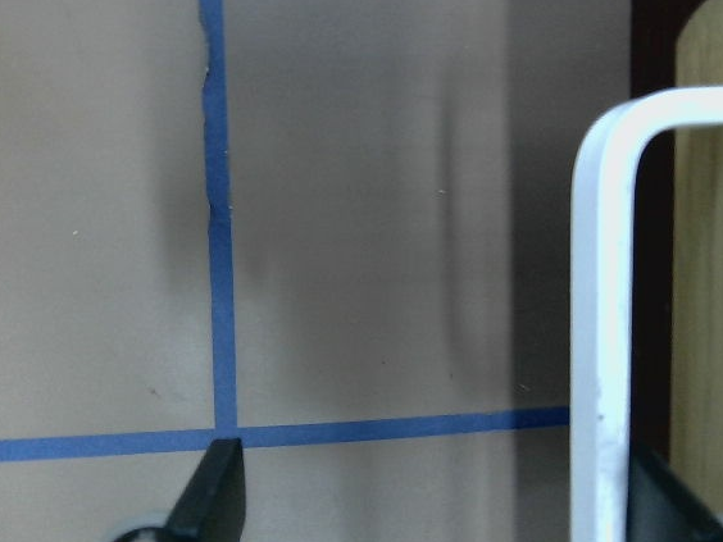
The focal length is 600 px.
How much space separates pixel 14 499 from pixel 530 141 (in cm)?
29.0

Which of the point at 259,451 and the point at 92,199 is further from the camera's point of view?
the point at 259,451

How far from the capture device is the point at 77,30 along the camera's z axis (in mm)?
249

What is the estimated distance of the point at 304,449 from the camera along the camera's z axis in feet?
0.95

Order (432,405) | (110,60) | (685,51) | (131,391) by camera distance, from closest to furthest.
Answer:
(685,51) → (110,60) → (131,391) → (432,405)

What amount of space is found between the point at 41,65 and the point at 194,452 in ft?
0.60

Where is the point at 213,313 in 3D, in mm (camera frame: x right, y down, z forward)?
(-67, 19, 275)

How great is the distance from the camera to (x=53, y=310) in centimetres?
26.5

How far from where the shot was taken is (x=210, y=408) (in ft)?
0.92

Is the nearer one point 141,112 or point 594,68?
point 141,112

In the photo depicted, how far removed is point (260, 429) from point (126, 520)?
0.07m

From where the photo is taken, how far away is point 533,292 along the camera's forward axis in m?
0.30

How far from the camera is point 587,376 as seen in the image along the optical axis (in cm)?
13.8

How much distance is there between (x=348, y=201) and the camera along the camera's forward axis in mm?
276

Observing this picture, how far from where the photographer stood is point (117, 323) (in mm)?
270

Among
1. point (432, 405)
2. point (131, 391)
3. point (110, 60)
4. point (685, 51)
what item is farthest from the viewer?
point (432, 405)

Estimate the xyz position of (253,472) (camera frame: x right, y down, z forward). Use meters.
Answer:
(-0.052, 0.096, 0.289)

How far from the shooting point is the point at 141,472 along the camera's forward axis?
28.1cm

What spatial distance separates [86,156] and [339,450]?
0.18m

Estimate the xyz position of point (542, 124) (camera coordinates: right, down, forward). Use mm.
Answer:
(87, -70, 284)

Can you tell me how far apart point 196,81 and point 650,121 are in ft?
0.62

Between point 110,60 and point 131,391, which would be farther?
point 131,391

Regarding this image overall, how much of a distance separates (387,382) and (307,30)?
0.17 m
